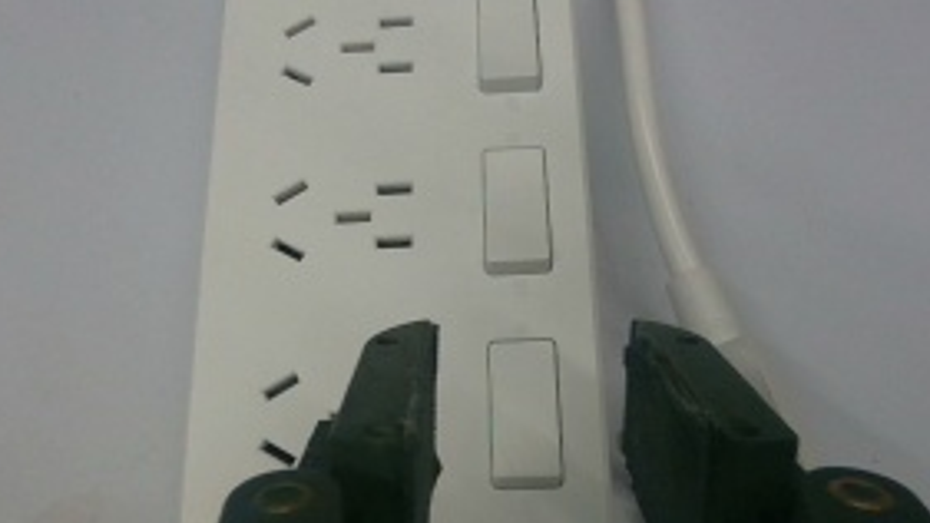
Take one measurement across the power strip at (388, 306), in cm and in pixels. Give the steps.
Physical size ≈ 8.5 cm
Endpoints: (200, 306), (594, 306)
Size in the image = 594 - 200 = 394 px
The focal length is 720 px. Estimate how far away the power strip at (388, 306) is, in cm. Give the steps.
Distance = focal length × physical size / size in the image = 720 × 8.5 / 394 = 15.5 cm
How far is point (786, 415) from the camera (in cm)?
16.2
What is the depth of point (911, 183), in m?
0.17
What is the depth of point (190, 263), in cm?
18.7
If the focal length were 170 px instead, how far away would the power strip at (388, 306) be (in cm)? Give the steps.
Distance = focal length × physical size / size in the image = 170 × 8.5 / 394 = 3.7 cm
